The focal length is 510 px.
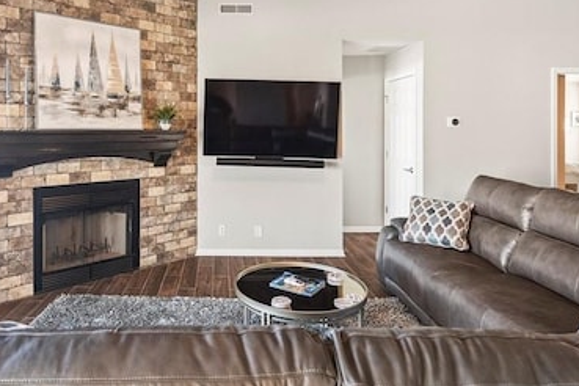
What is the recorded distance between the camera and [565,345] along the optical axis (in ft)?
3.63

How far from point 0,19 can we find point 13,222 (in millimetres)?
1642

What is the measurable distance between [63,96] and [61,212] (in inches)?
41.1

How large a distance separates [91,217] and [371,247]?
11.4ft

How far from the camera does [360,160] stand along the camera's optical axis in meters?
7.38

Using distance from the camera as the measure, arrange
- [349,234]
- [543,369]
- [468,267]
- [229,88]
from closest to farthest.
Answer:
[543,369] < [468,267] < [229,88] < [349,234]

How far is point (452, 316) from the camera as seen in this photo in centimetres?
315

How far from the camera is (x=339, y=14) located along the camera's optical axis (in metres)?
5.79

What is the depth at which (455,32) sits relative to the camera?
6.00m

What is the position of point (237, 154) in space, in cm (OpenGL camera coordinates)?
(-58, 42, -553)

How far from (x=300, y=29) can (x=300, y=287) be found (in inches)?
139

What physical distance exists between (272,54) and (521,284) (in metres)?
3.55

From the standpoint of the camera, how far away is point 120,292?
14.0 ft

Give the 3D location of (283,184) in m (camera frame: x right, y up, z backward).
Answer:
(-0.10, 0.10, -5.79)

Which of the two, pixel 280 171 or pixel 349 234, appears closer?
pixel 280 171

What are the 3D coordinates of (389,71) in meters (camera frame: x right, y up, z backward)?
(1.29, 1.62, -7.10)

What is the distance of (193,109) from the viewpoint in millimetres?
5545

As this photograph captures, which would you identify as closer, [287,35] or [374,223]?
[287,35]

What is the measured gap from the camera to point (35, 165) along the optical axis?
402cm

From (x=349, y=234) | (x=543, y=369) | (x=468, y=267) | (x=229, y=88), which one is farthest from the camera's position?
(x=349, y=234)

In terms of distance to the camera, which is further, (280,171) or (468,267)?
(280,171)

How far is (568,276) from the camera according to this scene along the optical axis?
3.11m

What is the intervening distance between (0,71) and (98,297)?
2.01m
